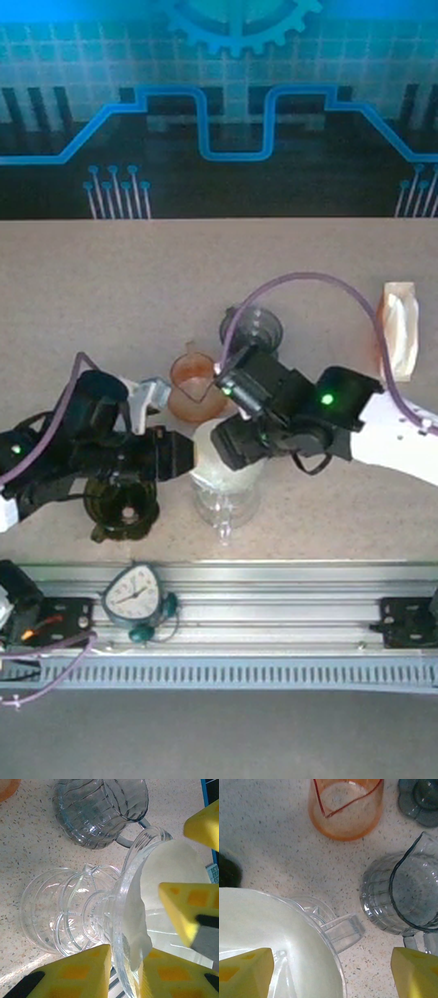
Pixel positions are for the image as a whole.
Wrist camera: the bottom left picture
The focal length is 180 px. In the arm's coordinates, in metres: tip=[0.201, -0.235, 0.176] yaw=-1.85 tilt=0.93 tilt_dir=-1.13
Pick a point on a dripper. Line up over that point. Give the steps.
Dripper: at (89, 907)
Where the gripper would land: (25, 925)
Offset right in the image ≈ 0.085 m
Offset up in the image ≈ 0.021 m
Image right, in the arm's axes = (cos(yaw), sin(yaw)) = (cos(-1.85), sin(-1.85)) = (-0.276, -0.961)
Image up, in the arm's axes = (-sin(yaw), cos(yaw)) = (0.961, -0.276)
Move = offset right × image right + offset up × image up = 0.085 × (-0.276, -0.961) + 0.021 × (0.961, -0.276) = (-0.003, -0.087) m
Goal = tip + move = (0.201, -0.235) + (-0.003, -0.087) = (0.198, -0.322) m
Length of the move = √((-0.003)² + (-0.087)²) = 0.087 m
Lined up already (within 0.02 m)? 0.087 ≥ 0.02, so no
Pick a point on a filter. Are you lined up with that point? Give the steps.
Filter: at (172, 871)
Where the gripper would land: (25, 925)
Offset right in the image ≈ 0.053 m
Offset up in the image ≈ 0.052 m
Image right, in the arm's axes = (cos(yaw), sin(yaw)) = (cos(-1.85), sin(-1.85)) = (-0.276, -0.961)
Image up, in the arm's axes = (-sin(yaw), cos(yaw)) = (0.961, -0.276)
Move = offset right × image right + offset up × image up = 0.053 × (-0.276, -0.961) + 0.052 × (0.961, -0.276) = (0.035, -0.065) m
Goal = tip + move = (0.201, -0.235) + (0.035, -0.065) = (0.236, -0.300) m
Length of the move = √(0.035² + (-0.065)²) = 0.074 m
Lined up (within 0.02 m)? 0.074 ≥ 0.02, so no
